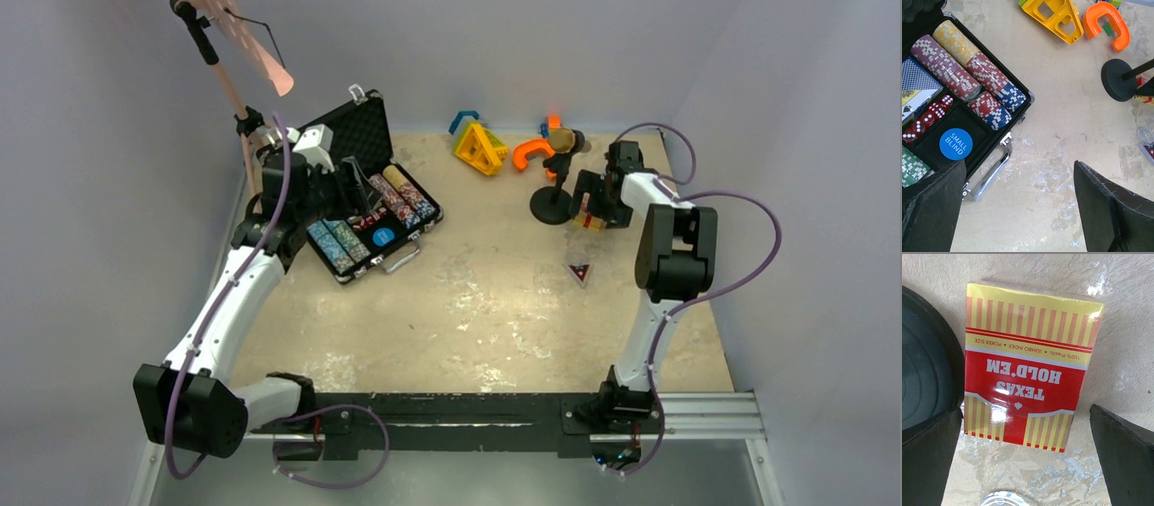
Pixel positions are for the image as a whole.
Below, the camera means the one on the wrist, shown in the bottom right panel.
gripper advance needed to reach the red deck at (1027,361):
0.008 m
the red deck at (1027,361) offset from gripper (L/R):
right 0.003 m
